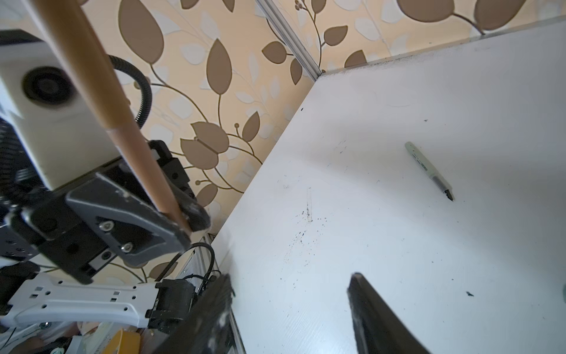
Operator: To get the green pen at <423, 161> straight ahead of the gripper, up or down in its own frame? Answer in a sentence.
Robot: It's down in the gripper's frame.
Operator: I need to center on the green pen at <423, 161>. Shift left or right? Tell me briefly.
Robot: Right, no doubt.
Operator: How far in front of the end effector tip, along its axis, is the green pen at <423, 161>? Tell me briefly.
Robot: About 24.0cm, forward only.
